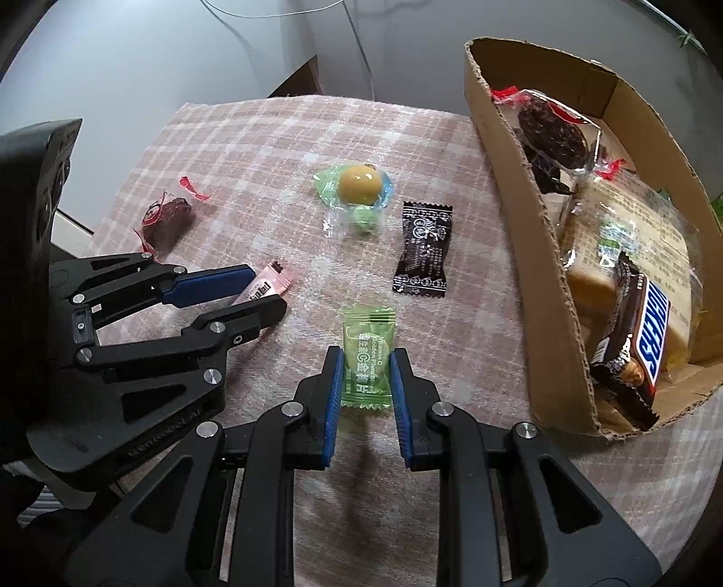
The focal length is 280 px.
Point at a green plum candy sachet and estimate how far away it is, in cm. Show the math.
Position in the image: (367, 327)
Edges: (367, 408), (369, 307)
Span in the image = sqrt((369 - 367)**2 + (408 - 307)**2) = 101 px
True span ~ 4.8 cm
Depth = focal length * true span / span in the image = 280 * 4.8 / 101 = 13.3 cm
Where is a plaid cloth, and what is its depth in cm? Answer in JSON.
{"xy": [365, 522], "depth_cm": 10.6}
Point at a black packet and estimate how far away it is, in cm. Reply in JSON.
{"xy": [425, 223], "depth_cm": 14.7}
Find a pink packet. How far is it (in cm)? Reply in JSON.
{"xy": [274, 278], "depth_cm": 16.0}
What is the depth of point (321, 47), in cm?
48.8
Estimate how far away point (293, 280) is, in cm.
16.0
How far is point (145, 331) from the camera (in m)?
0.167
